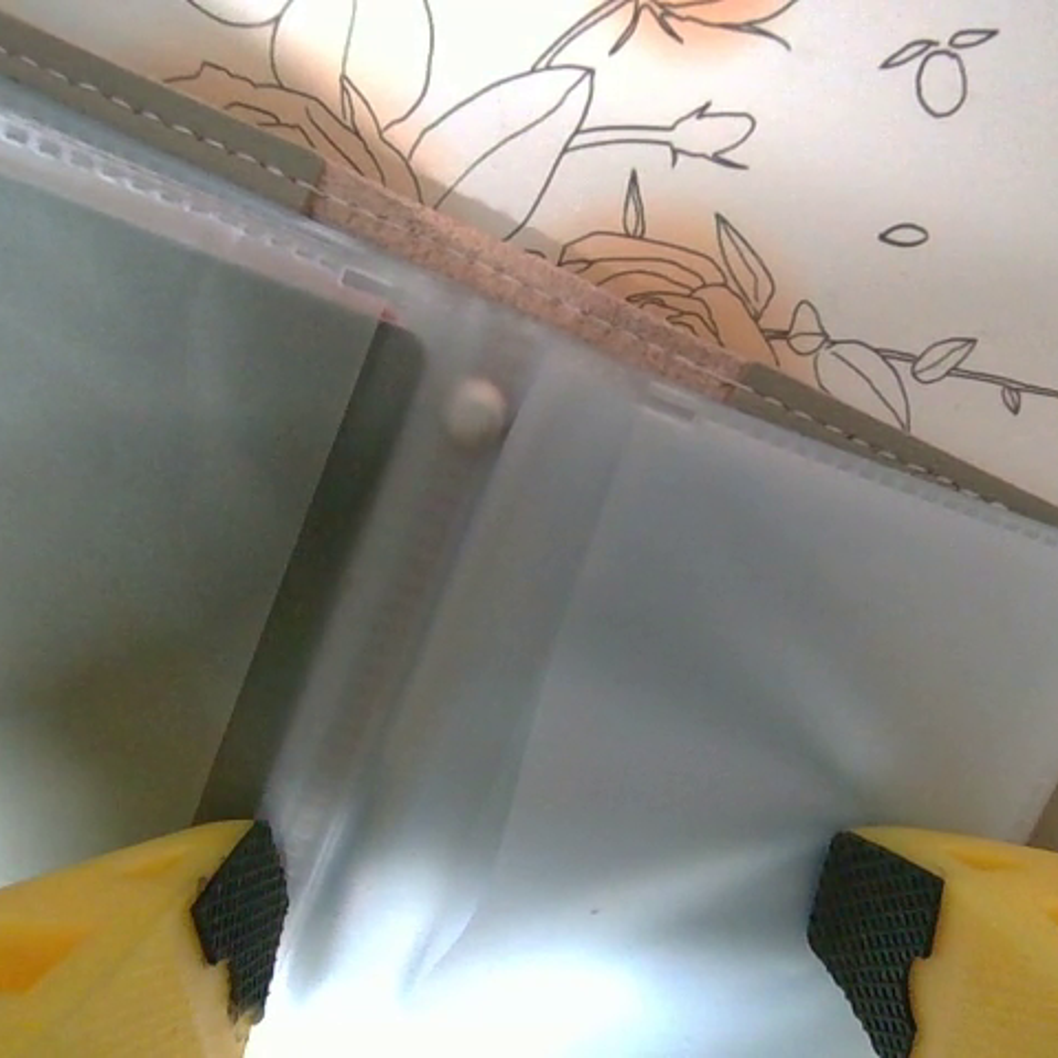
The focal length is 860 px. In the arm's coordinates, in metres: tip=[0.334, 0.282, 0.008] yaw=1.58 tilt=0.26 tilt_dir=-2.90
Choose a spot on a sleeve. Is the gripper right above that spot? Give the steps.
Sleeve: pixel (576, 970)
Spot straight below the gripper: (570, 856)
Gap right in the picture ≈ 0.001 m
Gap up in the picture ≈ -0.013 m
Picture right, in the arm's axes = (cos(yaw), sin(yaw)) = (cos(1.58), sin(1.58)) = (-0.009, 1.000)
Picture up, in the arm's axes = (-sin(yaw), cos(yaw)) = (-1.000, -0.009)
Move = gap right × picture right + gap up × picture up = 0.001 × (-0.009, 1.000) + (-0.013) × (-1.000, -0.009) = (0.013, 0.001) m
Target = tip + move = (0.334, 0.282) + (0.013, 0.001) = (0.347, 0.283) m
Distance to move = √(0.013² + 0.001²) = 0.013 m
Lined up (within 0.02 m)? 0.013 < 0.02, so yes
